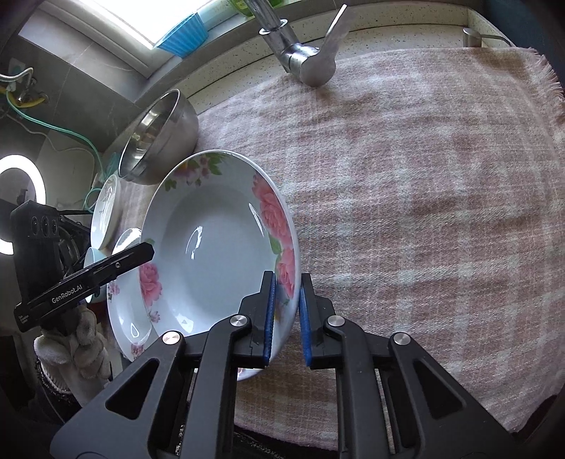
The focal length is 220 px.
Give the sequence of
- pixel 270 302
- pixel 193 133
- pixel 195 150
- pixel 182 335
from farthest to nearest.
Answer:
pixel 195 150 > pixel 193 133 > pixel 270 302 > pixel 182 335

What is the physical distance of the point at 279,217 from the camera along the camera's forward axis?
0.12 metres

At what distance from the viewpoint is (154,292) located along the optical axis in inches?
7.19

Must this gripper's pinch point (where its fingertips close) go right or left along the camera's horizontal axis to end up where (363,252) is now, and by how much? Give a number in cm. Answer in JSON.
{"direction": "right", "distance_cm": 6.0}

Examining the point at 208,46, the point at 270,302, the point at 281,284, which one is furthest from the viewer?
the point at 208,46

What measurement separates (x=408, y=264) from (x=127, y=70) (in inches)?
28.91

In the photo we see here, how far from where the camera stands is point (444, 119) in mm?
141

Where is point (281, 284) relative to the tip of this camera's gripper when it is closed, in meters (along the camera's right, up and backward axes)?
(-0.002, 0.002, 0.010)

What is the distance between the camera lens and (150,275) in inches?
7.37

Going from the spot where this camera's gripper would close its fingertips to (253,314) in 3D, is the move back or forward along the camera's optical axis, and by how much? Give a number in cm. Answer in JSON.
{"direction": "back", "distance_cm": 4.6}

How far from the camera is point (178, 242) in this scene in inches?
7.56

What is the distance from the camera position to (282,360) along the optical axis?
161 millimetres

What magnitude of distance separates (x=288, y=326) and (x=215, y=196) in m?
0.11

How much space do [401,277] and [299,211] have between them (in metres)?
0.10

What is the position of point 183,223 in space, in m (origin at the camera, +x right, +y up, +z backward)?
(-0.093, 0.000, -0.189)

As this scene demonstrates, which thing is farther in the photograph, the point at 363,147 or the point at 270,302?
the point at 363,147

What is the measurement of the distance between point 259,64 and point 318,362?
445 mm

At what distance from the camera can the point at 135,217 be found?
1.055ft

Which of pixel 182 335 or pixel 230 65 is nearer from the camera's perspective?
pixel 182 335

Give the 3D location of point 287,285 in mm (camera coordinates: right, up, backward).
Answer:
(3, -33, -113)

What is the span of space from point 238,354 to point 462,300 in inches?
6.08

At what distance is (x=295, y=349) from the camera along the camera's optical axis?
159 mm

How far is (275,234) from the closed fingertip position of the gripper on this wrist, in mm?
30

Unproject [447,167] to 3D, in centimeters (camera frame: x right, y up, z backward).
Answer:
(13.3, 4.5, -13.5)

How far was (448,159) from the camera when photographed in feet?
0.44

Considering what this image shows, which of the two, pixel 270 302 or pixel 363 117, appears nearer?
pixel 270 302

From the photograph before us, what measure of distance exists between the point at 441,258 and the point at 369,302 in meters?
0.06
